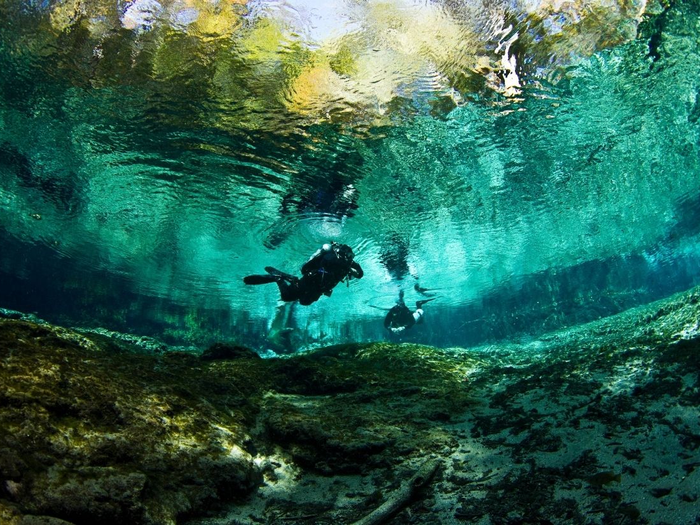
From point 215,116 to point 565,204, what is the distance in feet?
53.7

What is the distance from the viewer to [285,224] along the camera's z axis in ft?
54.0

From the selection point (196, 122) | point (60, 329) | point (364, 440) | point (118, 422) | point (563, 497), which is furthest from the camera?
point (196, 122)

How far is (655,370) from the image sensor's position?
355 centimetres

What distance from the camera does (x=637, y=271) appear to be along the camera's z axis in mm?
35413

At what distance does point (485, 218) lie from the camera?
57.3 ft

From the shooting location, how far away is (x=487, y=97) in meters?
9.56

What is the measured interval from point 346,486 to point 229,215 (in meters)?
14.7

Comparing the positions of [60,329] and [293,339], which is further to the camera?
[293,339]

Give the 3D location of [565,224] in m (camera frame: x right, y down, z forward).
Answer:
(12.41, -2.19, 19.72)

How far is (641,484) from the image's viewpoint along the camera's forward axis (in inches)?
85.2

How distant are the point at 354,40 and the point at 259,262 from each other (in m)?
16.3

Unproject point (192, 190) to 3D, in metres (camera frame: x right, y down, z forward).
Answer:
(-6.21, -2.86, 13.84)

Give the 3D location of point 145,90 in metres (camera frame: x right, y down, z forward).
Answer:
(-5.17, -4.37, 8.91)

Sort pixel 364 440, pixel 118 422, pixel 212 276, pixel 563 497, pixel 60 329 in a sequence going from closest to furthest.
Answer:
pixel 563 497 < pixel 118 422 < pixel 364 440 < pixel 60 329 < pixel 212 276

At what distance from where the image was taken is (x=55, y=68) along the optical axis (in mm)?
8523

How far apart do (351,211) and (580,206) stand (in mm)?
12147

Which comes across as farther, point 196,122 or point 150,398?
point 196,122

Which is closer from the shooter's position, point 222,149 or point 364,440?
point 364,440

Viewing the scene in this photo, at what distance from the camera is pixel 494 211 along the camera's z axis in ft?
55.2

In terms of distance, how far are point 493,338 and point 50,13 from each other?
3247 cm

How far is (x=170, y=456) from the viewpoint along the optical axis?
2.67 m

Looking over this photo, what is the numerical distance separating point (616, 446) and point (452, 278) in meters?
25.1
